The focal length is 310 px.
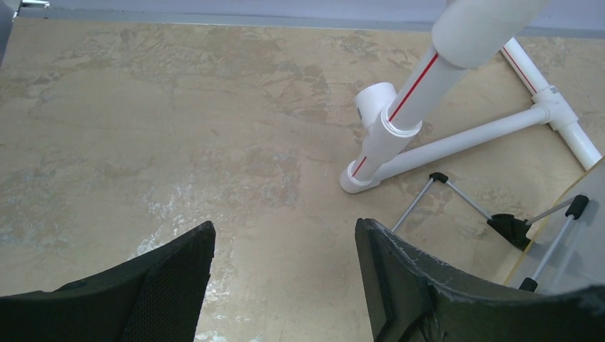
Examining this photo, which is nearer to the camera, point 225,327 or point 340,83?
point 225,327

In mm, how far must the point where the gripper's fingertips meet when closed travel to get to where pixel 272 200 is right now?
248

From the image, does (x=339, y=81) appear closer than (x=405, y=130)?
No

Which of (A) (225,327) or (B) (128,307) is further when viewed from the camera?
(A) (225,327)

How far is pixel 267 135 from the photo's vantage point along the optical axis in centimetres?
42.3

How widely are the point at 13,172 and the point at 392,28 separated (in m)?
0.577

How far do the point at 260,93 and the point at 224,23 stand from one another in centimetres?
14.1

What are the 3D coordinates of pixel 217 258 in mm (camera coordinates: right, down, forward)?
(-107, 101, 362)

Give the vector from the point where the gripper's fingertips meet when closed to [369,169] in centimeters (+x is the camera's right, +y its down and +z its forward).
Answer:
(7.3, -2.9, 17.3)

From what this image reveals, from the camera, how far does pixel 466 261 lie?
1.309ft

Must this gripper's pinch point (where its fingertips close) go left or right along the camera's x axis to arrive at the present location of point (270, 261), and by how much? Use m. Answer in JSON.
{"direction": "left", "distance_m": 0.036}

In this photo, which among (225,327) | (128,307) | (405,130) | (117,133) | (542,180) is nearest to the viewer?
(128,307)

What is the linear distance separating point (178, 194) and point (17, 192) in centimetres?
18.3

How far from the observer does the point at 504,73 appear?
0.517 metres

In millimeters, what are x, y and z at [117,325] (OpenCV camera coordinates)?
(-40, 32, 64)

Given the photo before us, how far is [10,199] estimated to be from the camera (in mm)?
355

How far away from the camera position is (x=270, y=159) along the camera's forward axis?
1.352 feet

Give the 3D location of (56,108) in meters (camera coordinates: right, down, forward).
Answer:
(-0.332, -0.086, 0.400)

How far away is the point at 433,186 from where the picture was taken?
42.9cm

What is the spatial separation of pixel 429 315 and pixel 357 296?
0.325 meters

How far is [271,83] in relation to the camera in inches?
17.81

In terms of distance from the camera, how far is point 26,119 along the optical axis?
0.390 meters

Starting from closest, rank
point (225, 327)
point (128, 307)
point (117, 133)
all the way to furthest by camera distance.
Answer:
point (128, 307) → point (225, 327) → point (117, 133)

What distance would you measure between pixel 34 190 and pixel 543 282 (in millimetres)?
542

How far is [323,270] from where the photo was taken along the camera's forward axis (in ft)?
1.222

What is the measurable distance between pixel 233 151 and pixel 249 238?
11.8 centimetres

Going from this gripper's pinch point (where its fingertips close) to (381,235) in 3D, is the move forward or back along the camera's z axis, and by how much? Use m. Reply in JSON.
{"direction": "back", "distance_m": 0.032}
